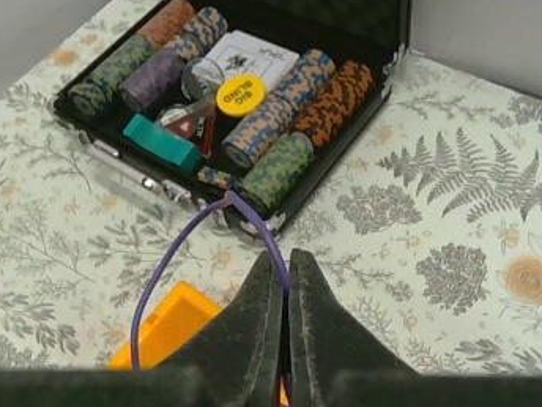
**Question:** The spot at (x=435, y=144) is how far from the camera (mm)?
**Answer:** 573 millimetres

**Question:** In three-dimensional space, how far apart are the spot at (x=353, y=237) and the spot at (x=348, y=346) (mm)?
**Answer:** 448 millimetres

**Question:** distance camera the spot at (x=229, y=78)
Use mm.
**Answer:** 630 millimetres

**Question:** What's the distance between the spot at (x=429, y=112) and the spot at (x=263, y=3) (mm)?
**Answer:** 213 millimetres

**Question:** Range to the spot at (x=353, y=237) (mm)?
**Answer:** 534 millimetres

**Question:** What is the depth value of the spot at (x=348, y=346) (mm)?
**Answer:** 89 millimetres

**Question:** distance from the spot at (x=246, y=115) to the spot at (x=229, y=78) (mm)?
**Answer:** 74 millimetres

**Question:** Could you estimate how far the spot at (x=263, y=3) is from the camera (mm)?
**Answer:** 656 millimetres

